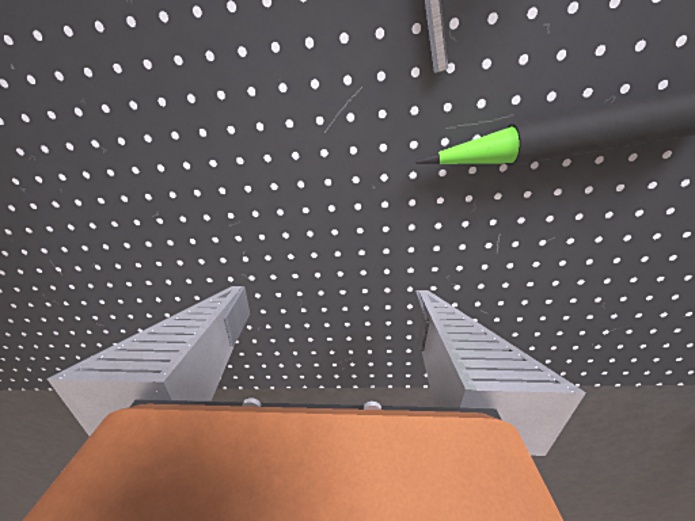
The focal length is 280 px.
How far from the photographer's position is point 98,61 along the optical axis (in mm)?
123

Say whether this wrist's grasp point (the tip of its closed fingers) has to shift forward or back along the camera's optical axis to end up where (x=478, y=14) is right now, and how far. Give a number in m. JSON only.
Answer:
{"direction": "back", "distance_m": 0.039}

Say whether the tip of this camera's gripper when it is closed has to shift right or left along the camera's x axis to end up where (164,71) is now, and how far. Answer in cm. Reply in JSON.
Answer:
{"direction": "left", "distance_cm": 7.1}

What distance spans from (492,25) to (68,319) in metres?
0.316

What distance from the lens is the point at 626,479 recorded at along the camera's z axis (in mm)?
1827

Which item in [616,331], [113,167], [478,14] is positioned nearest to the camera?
[478,14]

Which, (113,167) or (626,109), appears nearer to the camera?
(626,109)

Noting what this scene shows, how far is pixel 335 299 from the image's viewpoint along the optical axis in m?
0.186

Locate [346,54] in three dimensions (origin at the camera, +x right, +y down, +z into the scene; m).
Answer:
(0.000, -0.086, 0.117)

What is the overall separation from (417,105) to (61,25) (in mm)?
153

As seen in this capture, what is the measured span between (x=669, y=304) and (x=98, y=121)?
0.336 metres

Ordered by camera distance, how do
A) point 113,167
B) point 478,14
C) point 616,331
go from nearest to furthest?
point 478,14, point 113,167, point 616,331

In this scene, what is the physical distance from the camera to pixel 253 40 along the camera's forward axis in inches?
4.56

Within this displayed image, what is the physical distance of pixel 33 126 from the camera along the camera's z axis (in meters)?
0.139

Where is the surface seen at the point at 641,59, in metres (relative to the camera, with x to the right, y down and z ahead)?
(0.117, -0.080, 0.112)

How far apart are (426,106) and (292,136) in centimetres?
6.3

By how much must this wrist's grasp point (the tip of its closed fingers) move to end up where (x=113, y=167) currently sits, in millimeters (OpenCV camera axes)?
(-114, -71, 1)

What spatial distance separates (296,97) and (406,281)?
116 millimetres

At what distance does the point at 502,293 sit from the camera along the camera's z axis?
0.176 metres

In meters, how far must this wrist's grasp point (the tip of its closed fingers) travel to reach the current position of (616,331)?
0.195

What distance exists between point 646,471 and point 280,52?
288.3cm

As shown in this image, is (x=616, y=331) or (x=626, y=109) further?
(x=616, y=331)

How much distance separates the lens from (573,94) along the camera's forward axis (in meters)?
0.119

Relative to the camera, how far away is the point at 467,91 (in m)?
0.121

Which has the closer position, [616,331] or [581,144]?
[581,144]

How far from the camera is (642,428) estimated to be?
1.519m

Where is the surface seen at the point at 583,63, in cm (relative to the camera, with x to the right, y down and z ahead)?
(9.5, -8.0, 11.4)
